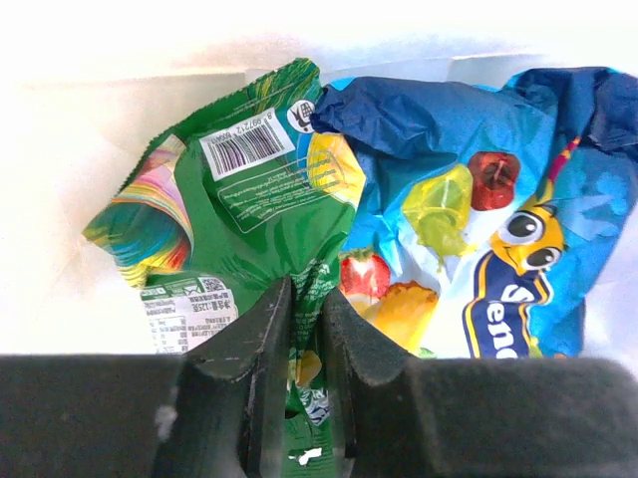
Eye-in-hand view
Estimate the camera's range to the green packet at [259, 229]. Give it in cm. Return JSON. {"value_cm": 13.7}
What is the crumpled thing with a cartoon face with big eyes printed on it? It is a crumpled plastic packet, probably a snack or candy wrapper.
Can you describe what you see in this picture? Two crumpled, colourful plastic packets lie side by side on a white surface, with dark gripper fingers reaching in from the bottom of the view.
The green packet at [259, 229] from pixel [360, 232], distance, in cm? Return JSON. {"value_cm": 4.1}
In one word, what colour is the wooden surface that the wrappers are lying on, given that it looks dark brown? White
